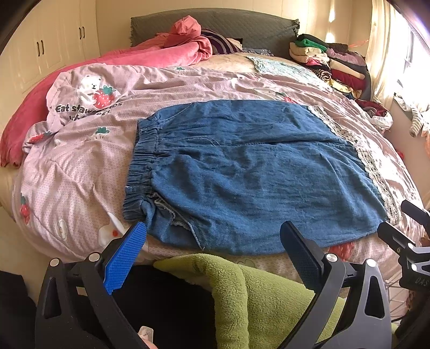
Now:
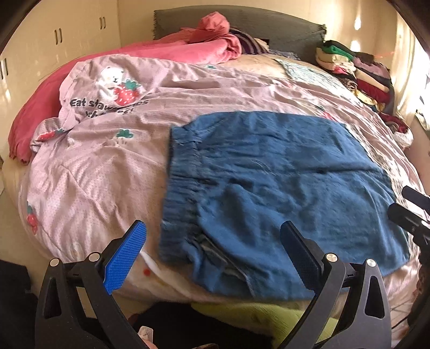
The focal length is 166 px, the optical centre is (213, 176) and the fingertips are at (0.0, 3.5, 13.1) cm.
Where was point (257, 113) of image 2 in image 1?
[213, 102]
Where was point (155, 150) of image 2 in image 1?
[125, 139]
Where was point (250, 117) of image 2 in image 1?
[206, 105]
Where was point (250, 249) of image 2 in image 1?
[195, 203]
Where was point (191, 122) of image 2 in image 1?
[154, 114]
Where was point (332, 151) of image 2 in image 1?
[286, 126]
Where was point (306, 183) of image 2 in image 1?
[252, 151]
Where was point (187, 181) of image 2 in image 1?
[146, 156]
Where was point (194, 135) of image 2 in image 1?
[156, 124]
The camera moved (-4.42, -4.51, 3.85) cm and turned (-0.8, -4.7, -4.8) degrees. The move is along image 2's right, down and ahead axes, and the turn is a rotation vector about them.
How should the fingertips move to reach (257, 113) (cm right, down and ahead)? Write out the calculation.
Match in image 1: (213, 102)
Lens distortion: too large to triangulate
Estimated depth ≈ 30.1 cm
Right of the camera ≈ 8.6 cm
Down from the camera ≈ -12.5 cm
From the fingertips = (right, down, depth) − fingertips = (8.6, -12.5, 30.1) − (0.0, 3.5, 13.1) = (8.6, -16.0, 17.0) cm
Would the fingertips close on that exact spot? no
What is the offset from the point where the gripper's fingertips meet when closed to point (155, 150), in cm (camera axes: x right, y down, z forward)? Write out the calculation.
Match in image 1: (125, 139)
Lens distortion: too large to triangulate
Estimated depth ≈ 25.3 cm
Right of the camera ≈ -9.4 cm
Down from the camera ≈ -4.2 cm
From the fingertips = (right, down, depth) − fingertips = (-9.4, -4.2, 25.3) − (0.0, 3.5, 13.1) = (-9.4, -7.7, 12.2) cm
Would the fingertips close on that exact spot? no
